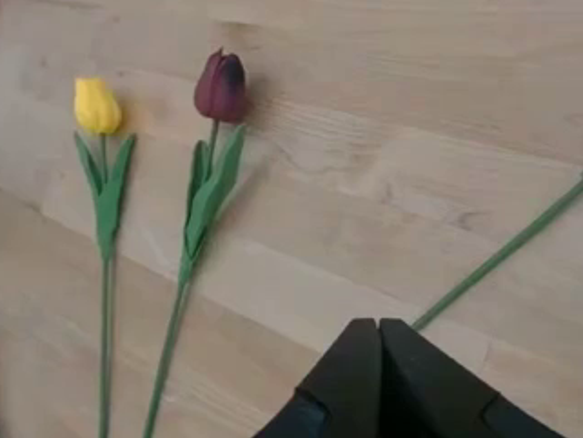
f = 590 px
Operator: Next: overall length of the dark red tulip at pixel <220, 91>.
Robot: 4.3 centimetres
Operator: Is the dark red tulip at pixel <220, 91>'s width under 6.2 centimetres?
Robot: yes
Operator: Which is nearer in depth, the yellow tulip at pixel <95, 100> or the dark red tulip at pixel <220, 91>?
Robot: the dark red tulip
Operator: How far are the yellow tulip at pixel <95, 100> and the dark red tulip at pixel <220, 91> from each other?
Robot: 12.9 centimetres
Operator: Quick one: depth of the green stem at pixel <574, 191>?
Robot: 28.8 centimetres
